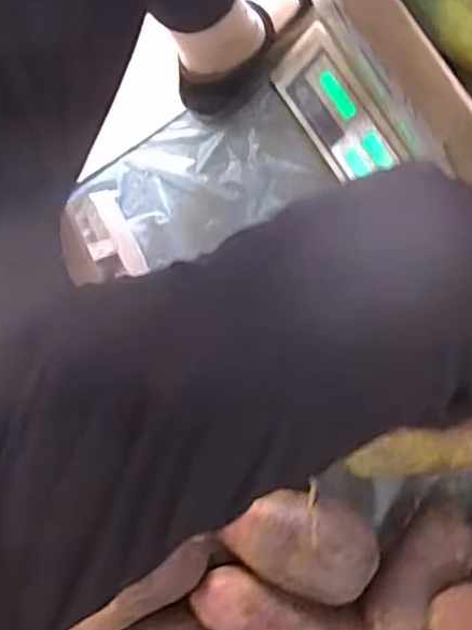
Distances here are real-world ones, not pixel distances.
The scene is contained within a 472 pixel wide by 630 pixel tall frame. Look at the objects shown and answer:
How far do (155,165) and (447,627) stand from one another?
53.7cm

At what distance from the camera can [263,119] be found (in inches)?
27.64

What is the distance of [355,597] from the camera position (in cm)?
64.3

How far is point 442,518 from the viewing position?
63.4 centimetres

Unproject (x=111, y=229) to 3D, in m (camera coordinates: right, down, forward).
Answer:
(-0.133, -0.104, 0.714)

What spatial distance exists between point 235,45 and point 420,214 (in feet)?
1.330

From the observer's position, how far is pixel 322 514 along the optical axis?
0.647 meters

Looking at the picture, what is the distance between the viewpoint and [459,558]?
2.033ft

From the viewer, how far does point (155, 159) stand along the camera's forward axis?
0.722 m

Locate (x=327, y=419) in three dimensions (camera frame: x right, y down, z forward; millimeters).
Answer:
(42, 42, 287)

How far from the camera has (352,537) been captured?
2.052ft

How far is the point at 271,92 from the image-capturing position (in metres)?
0.696

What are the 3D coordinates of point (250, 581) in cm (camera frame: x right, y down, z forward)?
(2.2, 23.9, 66.9)

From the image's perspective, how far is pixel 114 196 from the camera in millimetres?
730
